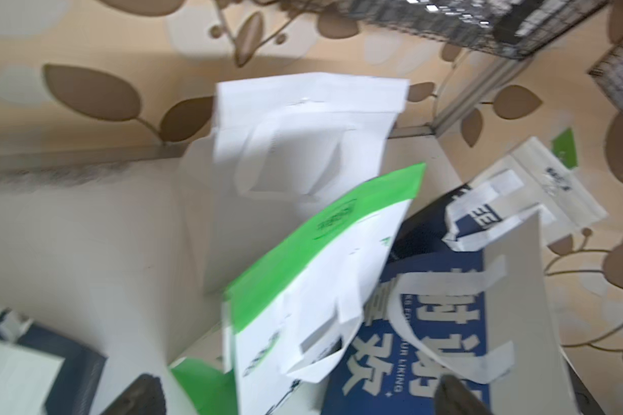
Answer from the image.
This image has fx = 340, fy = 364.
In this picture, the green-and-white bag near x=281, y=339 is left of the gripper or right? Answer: Left
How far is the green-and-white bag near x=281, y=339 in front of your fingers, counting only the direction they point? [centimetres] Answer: Roughly 12.0 centimetres
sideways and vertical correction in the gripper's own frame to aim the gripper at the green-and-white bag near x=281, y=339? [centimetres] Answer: Left: 1.3 centimetres, down: 11.2 centimetres
